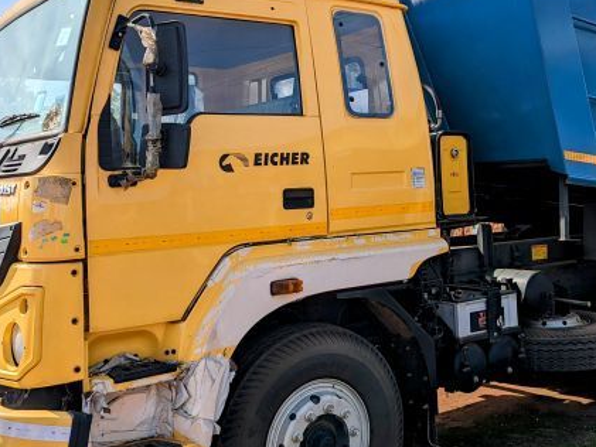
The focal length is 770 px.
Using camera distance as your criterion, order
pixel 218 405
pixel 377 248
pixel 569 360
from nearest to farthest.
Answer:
pixel 218 405
pixel 377 248
pixel 569 360

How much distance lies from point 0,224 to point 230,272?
989 mm

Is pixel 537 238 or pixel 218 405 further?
pixel 537 238

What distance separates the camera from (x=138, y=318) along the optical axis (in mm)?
3390

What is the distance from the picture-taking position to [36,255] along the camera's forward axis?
317cm

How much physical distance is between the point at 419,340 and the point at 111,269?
1.77 meters

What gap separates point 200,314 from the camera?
3.49 meters

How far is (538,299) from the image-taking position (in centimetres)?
501

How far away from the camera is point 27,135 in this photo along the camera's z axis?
3.54 meters

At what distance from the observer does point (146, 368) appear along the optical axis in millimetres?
3390

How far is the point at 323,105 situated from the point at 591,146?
81.6 inches

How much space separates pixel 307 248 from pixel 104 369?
3.61ft

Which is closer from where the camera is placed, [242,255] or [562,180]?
[242,255]

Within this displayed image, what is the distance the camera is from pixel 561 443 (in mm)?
5277

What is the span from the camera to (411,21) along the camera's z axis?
17.0ft

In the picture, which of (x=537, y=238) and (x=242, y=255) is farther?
(x=537, y=238)

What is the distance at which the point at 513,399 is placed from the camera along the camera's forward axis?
6.47 m

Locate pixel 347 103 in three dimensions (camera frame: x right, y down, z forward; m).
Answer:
(0.26, -0.63, 3.99)

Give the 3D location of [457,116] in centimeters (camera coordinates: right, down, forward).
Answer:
(109, -73, 512)

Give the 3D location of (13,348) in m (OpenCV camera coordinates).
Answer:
(-1.14, 0.50, 3.25)

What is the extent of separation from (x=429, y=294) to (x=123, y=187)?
79.2 inches

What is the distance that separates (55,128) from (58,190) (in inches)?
12.3

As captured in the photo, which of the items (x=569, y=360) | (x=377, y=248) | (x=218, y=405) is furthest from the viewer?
(x=569, y=360)
